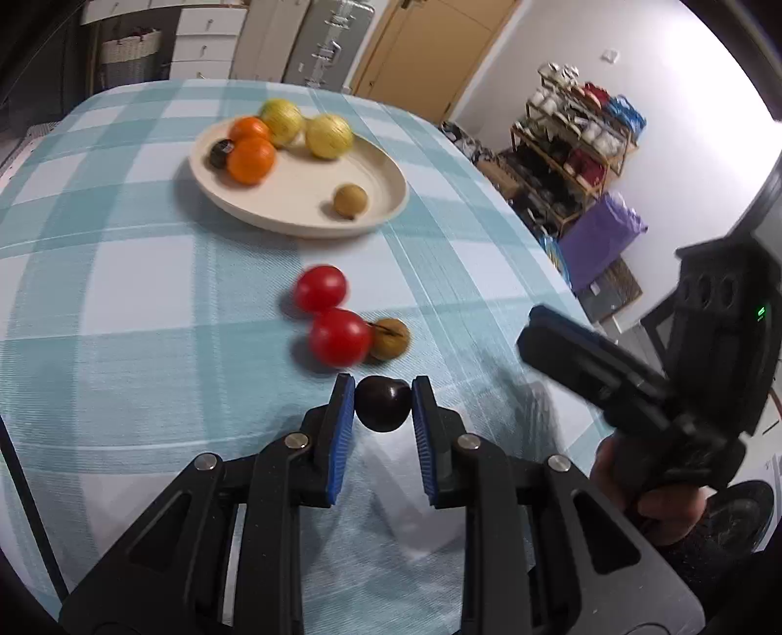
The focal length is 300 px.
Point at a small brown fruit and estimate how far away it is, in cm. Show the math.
Location: (390, 338)
Edge pixels: (389, 317), (390, 360)
Span in pixels = sqrt((390 - 389)^2 + (360 - 317)^2) = 43 px
Actual span: about 2.6 cm
Distance = focal length * actual span / span in pixels = 300 * 2.6 / 43 = 18.1 cm
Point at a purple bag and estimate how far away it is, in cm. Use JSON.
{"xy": [601, 235], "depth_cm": 125.5}
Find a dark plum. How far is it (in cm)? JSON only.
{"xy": [382, 403], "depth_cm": 11.4}
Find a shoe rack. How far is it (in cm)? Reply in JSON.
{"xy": [579, 143], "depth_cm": 129.2}
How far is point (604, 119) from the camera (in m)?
1.14
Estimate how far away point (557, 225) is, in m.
1.55
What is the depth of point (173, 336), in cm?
14.4
